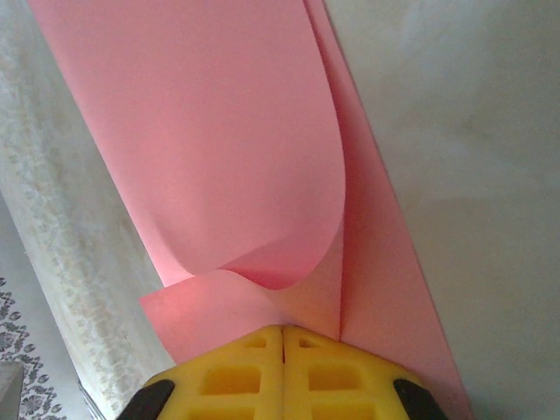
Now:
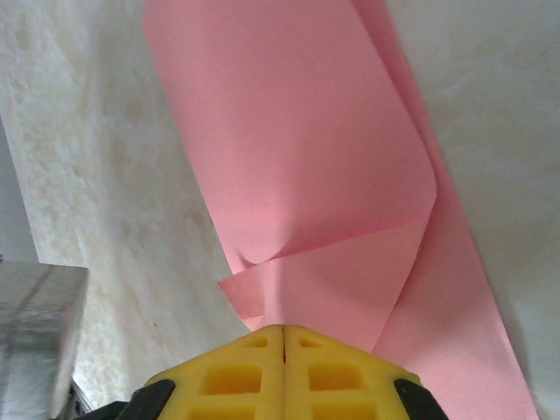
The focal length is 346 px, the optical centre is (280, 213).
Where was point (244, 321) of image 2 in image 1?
[181, 330]
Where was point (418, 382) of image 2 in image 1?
on the gripper
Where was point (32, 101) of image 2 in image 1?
out of view
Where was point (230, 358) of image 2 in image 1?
on the gripper
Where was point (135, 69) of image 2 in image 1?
[46, 72]
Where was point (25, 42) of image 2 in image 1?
out of view
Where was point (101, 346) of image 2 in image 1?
[96, 359]
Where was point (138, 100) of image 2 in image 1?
[57, 105]
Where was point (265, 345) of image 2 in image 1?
on the gripper
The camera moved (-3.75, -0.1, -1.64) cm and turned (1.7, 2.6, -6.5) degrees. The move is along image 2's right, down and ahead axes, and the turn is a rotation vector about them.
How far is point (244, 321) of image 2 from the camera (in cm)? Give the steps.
In image 1: (181, 330)
Lens distortion: small
Corrected for the turn = (181, 330) rotated by (-1.7, -2.6, 6.5) degrees = (149, 330)
Shift in x = 149 - 244 = -95 px
Pixels from centre = 149 - 280 = -131 px
Depth = (focal length × move right - pixels from centre × move ahead) / shift = (346 × (-3.75) - (-131) × (-1.64)) / (-95) = (-1297.5 - 214.84) / (-95) = -1512.34 / (-95) = 15.9 cm
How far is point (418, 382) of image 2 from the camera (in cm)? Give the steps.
In image 1: it moves with the camera, so can't triangulate
Estimated depth ≈ 6.3 cm
